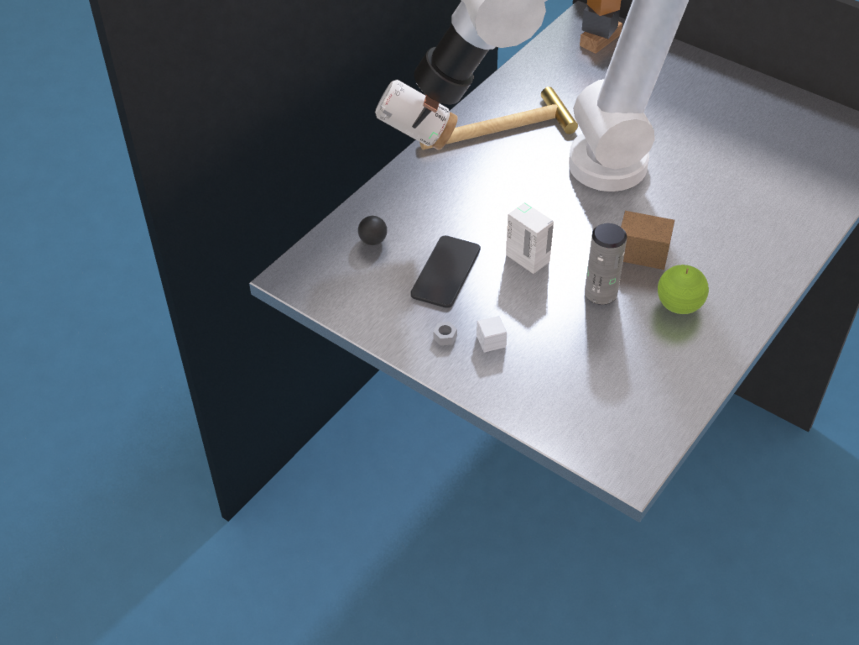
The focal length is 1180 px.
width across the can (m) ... 0.05
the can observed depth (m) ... 1.79
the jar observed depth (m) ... 1.85
